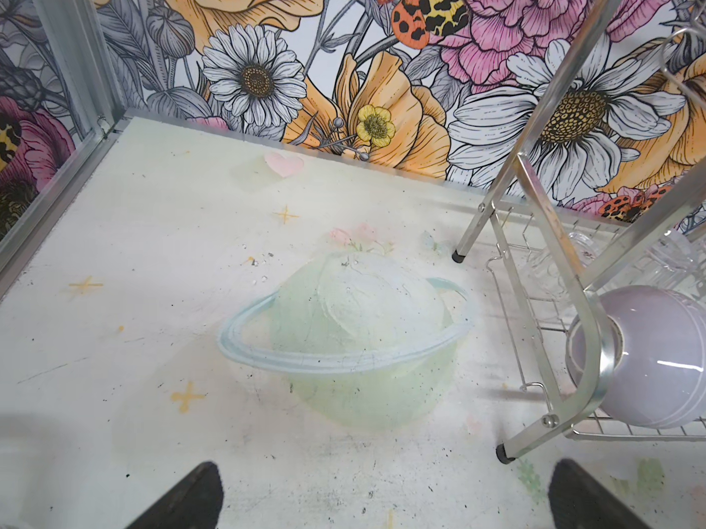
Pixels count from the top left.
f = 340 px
Question for the scene: gripper goes 50cm ahead in its facing direction — is the ringed planet at [351, 339] still beyond it? Return a boolean.
false
Check whether the glossy lavender bowl at [659, 359] lies right of the TCP. Return a boolean.
true
How far should I advance the hand so its fingertips are level with the glossy lavender bowl at [659, 359]? (Unit: cm)
Approximately 13.7cm.
Relative to the gripper, is the ringed planet at [351, 339] on the left? Return a boolean.
true
